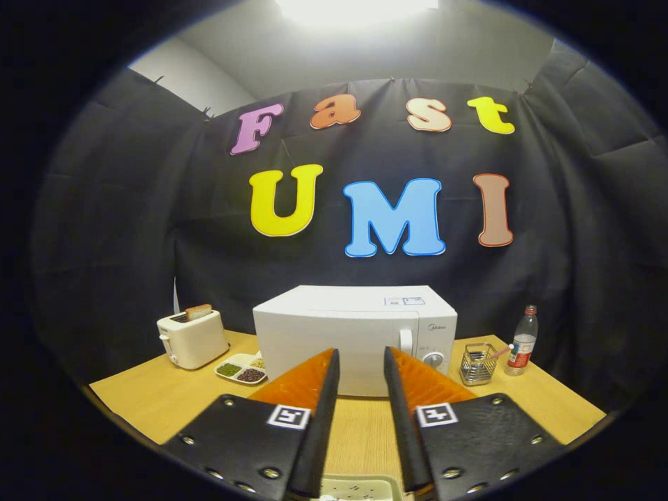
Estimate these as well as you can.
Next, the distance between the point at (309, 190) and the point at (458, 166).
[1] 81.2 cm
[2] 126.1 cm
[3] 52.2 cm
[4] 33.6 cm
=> [3] 52.2 cm
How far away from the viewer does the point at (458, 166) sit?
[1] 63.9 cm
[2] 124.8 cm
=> [1] 63.9 cm
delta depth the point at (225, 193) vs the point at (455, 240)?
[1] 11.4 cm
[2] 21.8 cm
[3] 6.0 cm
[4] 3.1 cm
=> [2] 21.8 cm
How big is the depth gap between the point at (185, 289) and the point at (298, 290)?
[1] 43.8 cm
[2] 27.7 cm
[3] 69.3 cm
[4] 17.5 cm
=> [2] 27.7 cm
